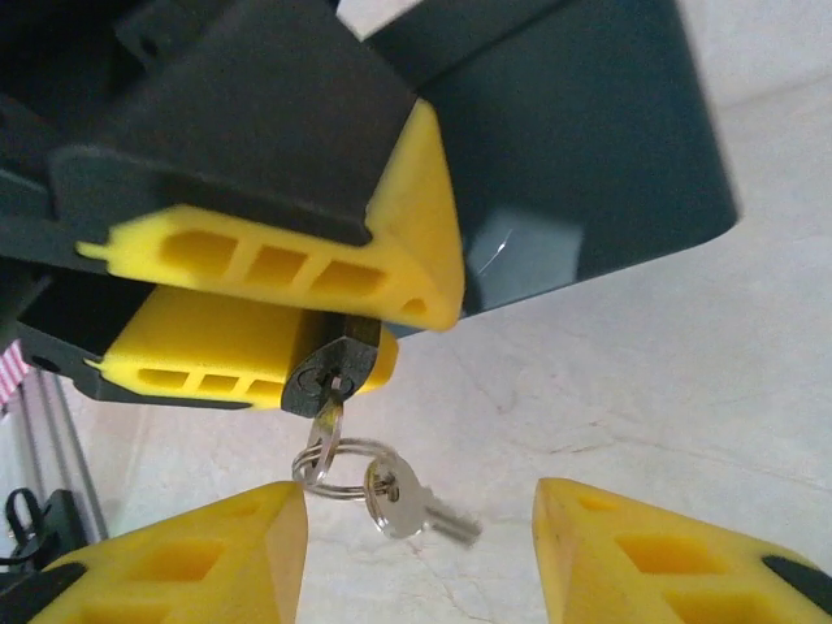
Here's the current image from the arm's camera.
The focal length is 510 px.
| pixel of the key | (325, 423) |
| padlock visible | Yes. |
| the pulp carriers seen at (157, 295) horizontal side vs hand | Not in frame. |
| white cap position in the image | Not in the image. |
